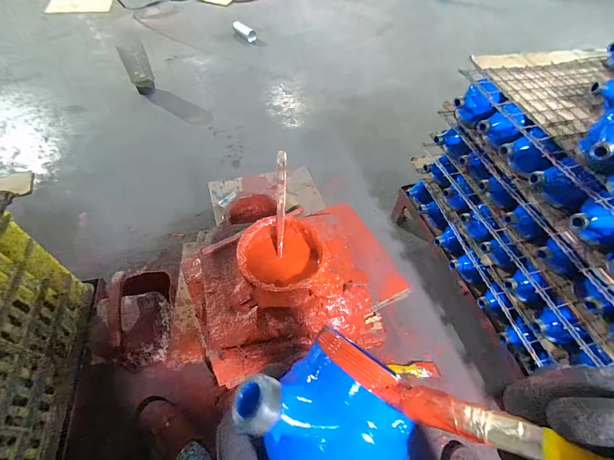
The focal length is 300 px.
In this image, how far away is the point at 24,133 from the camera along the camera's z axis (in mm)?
1651

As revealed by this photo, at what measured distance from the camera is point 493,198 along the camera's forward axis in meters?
0.729

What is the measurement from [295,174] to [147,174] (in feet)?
2.184

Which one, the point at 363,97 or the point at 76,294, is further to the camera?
the point at 363,97

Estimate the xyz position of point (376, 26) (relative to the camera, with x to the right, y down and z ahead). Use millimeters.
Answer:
(552, -1613, 2370)

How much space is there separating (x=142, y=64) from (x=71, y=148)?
22.26 inches

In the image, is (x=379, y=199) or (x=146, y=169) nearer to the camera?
(x=379, y=199)

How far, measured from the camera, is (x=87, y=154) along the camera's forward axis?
1412mm

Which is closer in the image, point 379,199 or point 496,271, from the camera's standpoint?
point 496,271

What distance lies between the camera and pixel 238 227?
2.198 feet

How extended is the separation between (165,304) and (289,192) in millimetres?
673

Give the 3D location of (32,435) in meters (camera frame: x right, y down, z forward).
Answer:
(-0.503, 0.376, 0.548)

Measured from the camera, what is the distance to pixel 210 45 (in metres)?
2.106

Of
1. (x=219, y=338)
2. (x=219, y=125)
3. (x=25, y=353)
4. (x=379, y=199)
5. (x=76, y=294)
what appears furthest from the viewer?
(x=219, y=125)

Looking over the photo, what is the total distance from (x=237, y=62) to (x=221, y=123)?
0.738 metres

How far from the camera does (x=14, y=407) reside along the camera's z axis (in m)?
0.521

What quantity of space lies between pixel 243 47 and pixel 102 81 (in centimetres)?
107.9

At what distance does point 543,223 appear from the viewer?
1.867 ft

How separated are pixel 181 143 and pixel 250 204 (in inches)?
25.85

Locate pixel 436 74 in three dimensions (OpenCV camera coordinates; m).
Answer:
(0.832, -0.993, 1.916)

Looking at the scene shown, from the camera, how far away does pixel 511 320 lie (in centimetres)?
65.3

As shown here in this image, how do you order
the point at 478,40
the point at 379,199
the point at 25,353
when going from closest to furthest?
the point at 25,353, the point at 379,199, the point at 478,40

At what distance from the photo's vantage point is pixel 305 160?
138.5 centimetres
